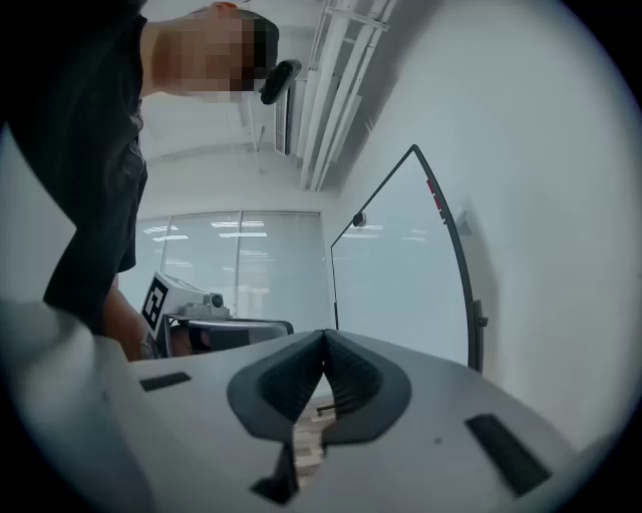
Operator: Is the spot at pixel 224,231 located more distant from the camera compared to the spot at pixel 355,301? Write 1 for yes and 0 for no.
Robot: 1
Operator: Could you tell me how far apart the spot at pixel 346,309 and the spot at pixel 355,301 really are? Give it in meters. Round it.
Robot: 0.2 meters
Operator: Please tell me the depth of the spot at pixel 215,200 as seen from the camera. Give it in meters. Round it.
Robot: 1.8 meters
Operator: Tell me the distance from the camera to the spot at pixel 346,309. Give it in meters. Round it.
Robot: 1.2 meters
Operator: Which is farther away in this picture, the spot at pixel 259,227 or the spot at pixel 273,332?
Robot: The spot at pixel 259,227
